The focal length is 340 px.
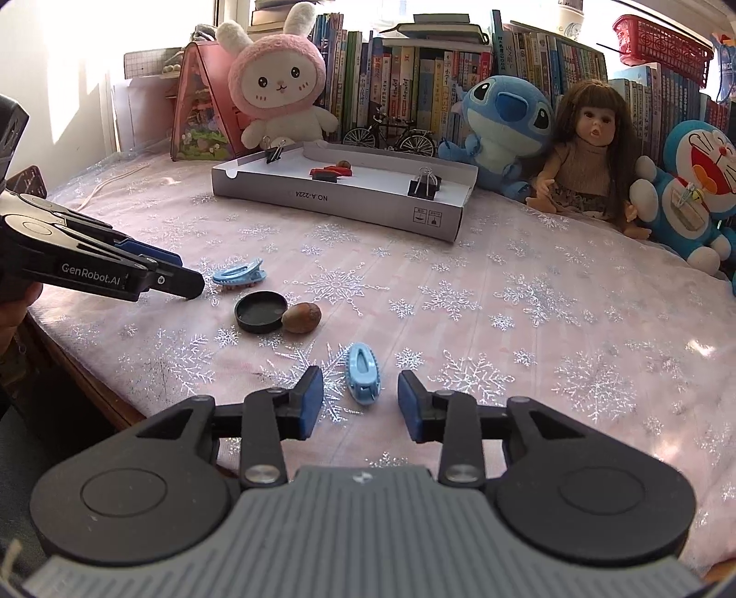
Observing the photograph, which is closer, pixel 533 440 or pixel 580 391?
pixel 533 440

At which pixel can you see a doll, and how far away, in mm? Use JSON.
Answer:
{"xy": [591, 147], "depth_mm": 391}

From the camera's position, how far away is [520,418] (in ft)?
0.25

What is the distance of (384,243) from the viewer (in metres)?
0.30

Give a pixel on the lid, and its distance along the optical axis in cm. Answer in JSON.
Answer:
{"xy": [260, 311], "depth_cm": 21.0}

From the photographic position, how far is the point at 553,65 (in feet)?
1.50

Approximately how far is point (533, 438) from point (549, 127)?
19.71 inches

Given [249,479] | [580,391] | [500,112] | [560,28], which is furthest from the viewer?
[560,28]

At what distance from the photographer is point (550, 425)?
7.3 centimetres

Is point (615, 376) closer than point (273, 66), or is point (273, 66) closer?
point (615, 376)

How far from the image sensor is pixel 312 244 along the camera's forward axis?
295 millimetres

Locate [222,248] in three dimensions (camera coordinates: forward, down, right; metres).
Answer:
(0.285, -0.039, -0.125)

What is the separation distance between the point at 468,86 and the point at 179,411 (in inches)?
25.63

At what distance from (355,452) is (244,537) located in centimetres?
10.7

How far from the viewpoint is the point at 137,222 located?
327 millimetres

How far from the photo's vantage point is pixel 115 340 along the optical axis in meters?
0.18

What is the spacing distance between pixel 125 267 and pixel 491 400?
201mm

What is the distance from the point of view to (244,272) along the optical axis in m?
0.23

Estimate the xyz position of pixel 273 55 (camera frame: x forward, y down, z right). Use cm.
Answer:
(43.3, -37.3, -14.2)
